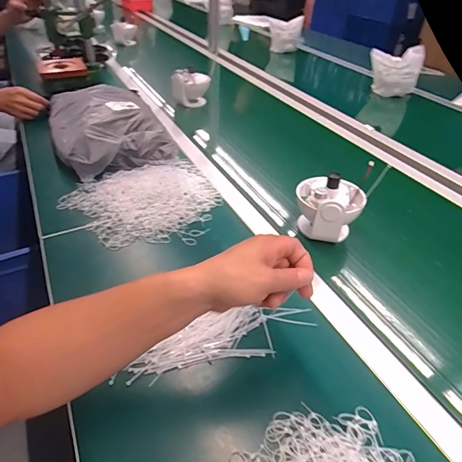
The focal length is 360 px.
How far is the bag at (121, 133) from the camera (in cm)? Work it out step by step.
Edges: (55, 154), (162, 126)
Actual size: about 27.7 cm
Size in the image = sqrt((162 - 55)^2 + (154 - 126)^2) = 111 px
Distance from the camera = focal length * actual size / size in the image = 360 * 27.7 / 111 = 89.8 cm
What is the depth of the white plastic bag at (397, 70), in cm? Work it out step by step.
Edges: (370, 57), (425, 57)
Actual size: about 19.6 cm
Size in the image = 425 - 370 = 55 px
Distance from the camera = focal length * actual size / size in the image = 360 * 19.6 / 55 = 128.3 cm
